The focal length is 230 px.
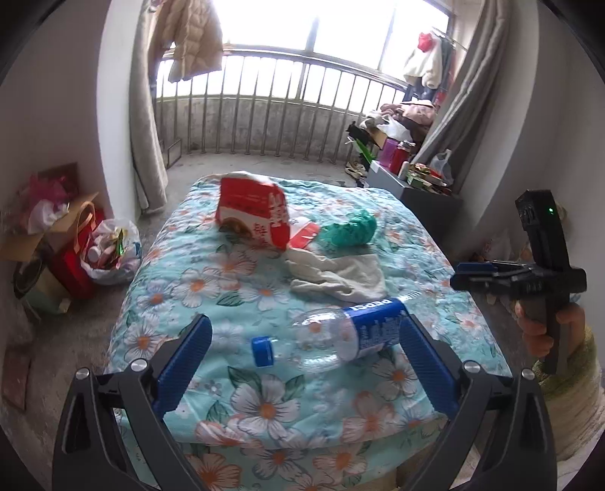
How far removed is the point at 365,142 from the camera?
162.8cm

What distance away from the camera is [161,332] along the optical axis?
22.3 centimetres

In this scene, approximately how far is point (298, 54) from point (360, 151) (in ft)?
3.735

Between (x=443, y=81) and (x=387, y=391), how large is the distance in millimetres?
2189

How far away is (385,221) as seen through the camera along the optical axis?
51.7cm

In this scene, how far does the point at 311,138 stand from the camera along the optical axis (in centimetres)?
211.0

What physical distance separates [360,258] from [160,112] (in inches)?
91.85

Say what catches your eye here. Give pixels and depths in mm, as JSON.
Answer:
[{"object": "bed", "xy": [265, 412], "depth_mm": 193}, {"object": "grey cabinet", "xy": [427, 196], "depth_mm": 1112}, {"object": "red-and-white paper bag", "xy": [253, 213], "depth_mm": 353}, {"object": "balled green plastic bag", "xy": [352, 229], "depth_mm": 398}, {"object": "crumpled off-white cloth", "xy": [340, 278], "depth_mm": 347}, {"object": "barred balcony railing", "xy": [272, 110], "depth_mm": 1855}]

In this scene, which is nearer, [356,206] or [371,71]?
[356,206]

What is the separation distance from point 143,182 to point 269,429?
4.401 ft

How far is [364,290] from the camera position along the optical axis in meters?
0.346

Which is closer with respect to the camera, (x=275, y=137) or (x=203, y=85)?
(x=203, y=85)

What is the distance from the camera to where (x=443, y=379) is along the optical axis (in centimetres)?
6.6

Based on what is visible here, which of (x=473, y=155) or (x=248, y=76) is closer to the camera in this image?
(x=473, y=155)

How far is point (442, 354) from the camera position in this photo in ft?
0.248

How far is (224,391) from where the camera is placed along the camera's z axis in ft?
0.646

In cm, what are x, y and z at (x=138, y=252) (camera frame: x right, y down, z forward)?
(-74.5, -1.0, 86.6)

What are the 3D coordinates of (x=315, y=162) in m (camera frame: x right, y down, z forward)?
(0.129, -0.932, 2.232)
